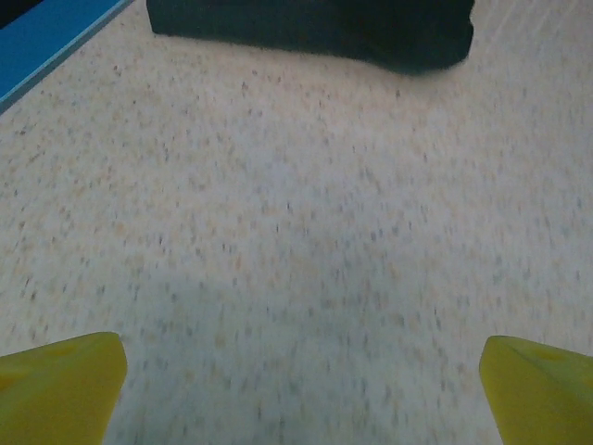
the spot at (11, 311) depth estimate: 15.1 cm.
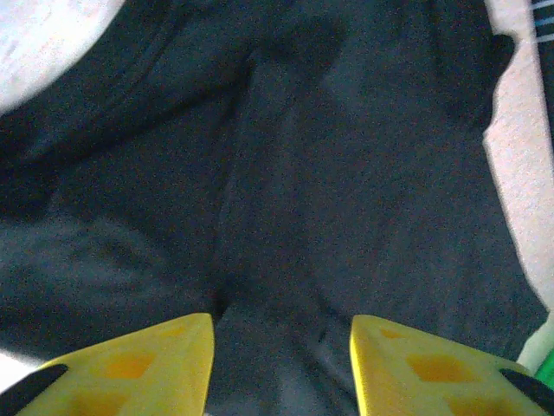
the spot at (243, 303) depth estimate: 23.4 cm.
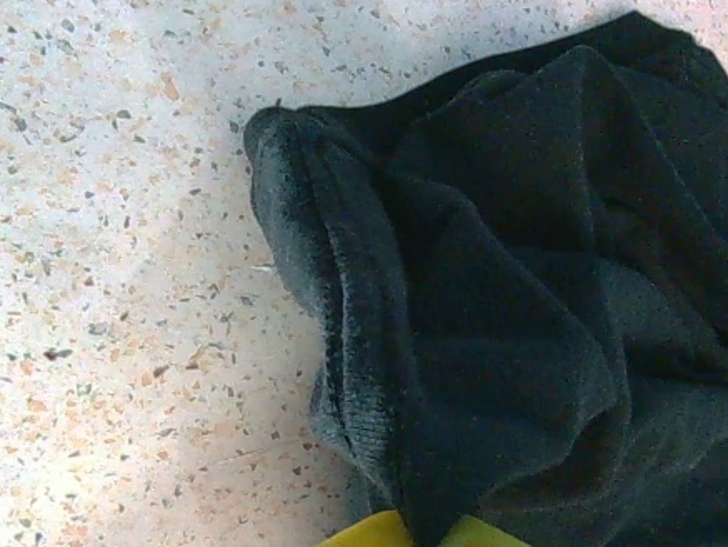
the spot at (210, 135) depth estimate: 19.0 cm.
